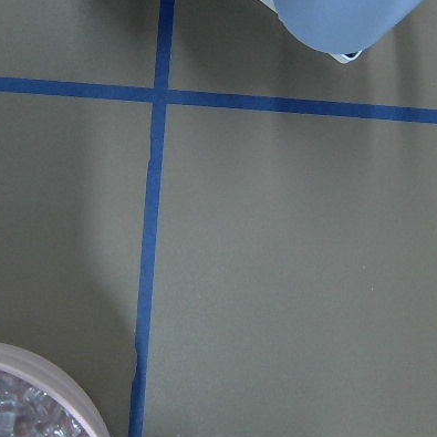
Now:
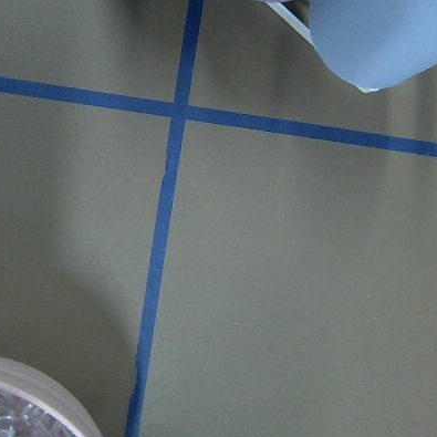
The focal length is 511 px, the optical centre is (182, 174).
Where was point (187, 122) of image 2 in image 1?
[168, 106]
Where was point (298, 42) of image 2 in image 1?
[272, 19]
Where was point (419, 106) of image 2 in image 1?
[401, 73]
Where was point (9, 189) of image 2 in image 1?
[1, 183]
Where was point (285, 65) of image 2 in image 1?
[262, 43]
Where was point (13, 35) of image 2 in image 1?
out of view
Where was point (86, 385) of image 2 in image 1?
[88, 370]
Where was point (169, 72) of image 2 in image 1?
[147, 58]
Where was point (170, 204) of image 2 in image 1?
[158, 187]
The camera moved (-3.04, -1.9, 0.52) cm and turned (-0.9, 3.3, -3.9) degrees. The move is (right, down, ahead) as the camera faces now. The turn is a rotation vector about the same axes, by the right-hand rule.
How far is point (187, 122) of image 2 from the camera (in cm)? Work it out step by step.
Same point in image 1: (168, 106)
Lens distortion: small
With the camera's turn undone = (168, 106) rotated by (0.9, -3.3, 3.9) degrees = (143, 96)
Parallax in x = 143 - 187 = -44 px
Pixels from centre = 143 - 182 = -39 px
Depth = (focal length × move right - pixels from centre × move ahead) / parallax = (511 × (-3.04) - (-39) × 0.52) / (-44) = (-1553.44 - (-20.28)) / (-44) = -1533.16 / (-44) = 34.8 cm
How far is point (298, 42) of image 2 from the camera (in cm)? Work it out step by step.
Same point in image 1: (272, 19)
Lens distortion: small
With the camera's turn undone = (272, 19) rotated by (0.9, -3.3, 3.9) degrees = (253, 17)
Parallax in x = 253 - 298 = -45 px
Pixels from centre = 253 - 182 = 71 px
Depth = (focal length × move right - pixels from centre × move ahead) / parallax = (511 × (-3.04) - 71 × 0.52) / (-45) = (-1553.44 - 36.92) / (-45) = -1590.36 / (-45) = 35.3 cm
